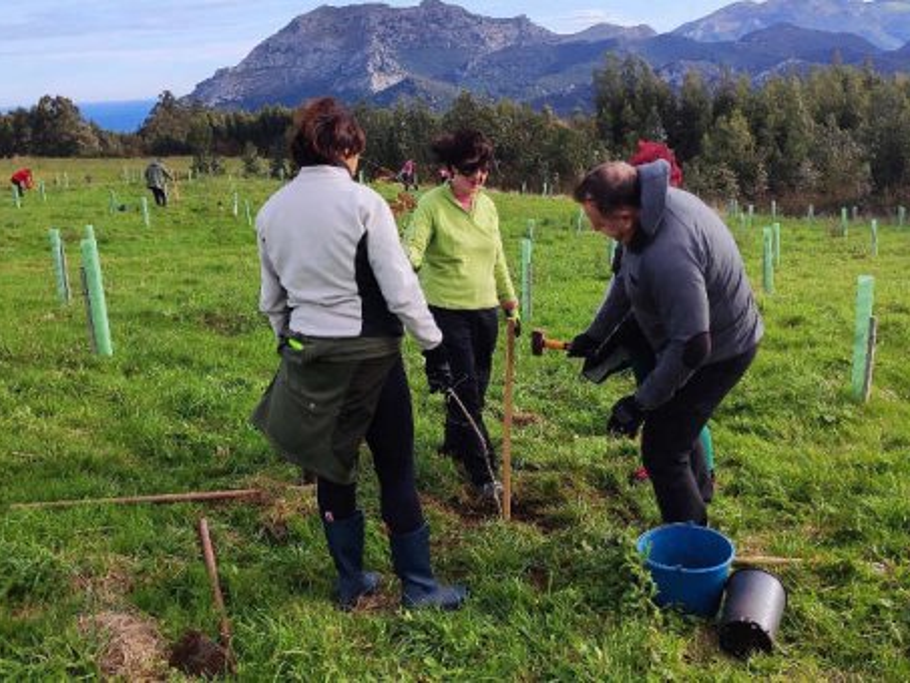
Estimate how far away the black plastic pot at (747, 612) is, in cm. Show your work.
Edge pixels: (749, 567), (749, 656)
True size ≈ 35.5 cm
Size in pixels = 656 - 567 = 89 px
Focal length ≈ 900 px
Depth = focal length · true size / size in pixels = 900 · 35.5 / 89 = 359.0 cm
